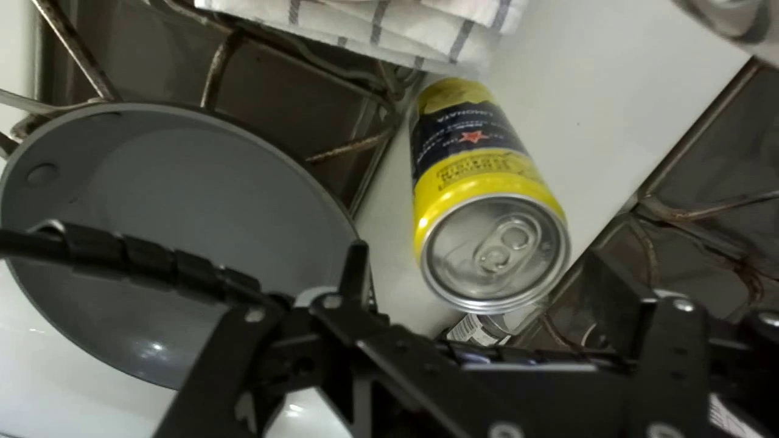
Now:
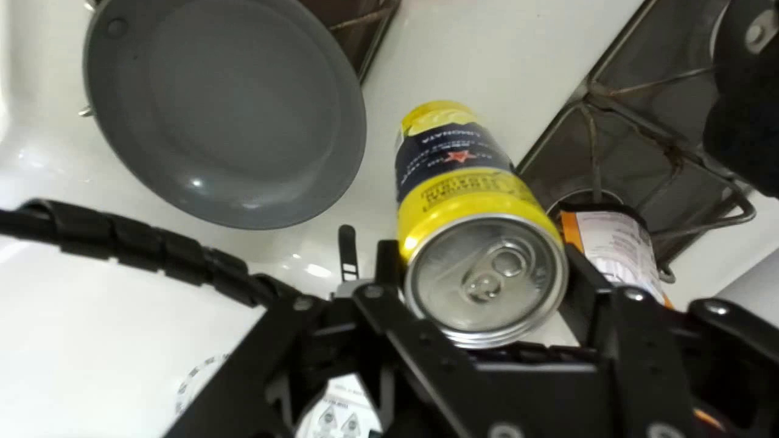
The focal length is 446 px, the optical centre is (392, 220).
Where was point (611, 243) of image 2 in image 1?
hidden
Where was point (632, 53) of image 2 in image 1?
[696, 163]
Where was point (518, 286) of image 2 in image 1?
moved
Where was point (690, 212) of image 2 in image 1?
hidden
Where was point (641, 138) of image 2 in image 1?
[707, 254]
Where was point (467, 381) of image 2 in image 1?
on the gripper
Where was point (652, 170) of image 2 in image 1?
[720, 288]
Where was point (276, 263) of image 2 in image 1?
hidden
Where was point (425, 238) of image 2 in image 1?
moved
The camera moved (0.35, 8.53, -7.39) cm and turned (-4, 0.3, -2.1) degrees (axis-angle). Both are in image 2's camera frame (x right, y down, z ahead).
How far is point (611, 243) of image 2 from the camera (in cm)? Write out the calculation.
Match in image 1: hidden, so can't triangulate
Depth by eye ≈ 36.6 cm
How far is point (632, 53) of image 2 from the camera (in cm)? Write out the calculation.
Match in image 1: (696, 163)
Lens distortion: small
Without the rotation = (696, 163) rotated by (4, -0.3, 2.1) degrees = (698, 143)
Shift in y = 143 - 53 = 90 px
Pixels from centre = 143 - 220 = -77 px
Depth = (focal length * move down - pixels from centre * move ahead) / shift = (446 * 8.53 - (-77) * (-7.39)) / 90 = (3804.38 - 569.03) / 90 = 3235.35 / 90 = 35.9 cm
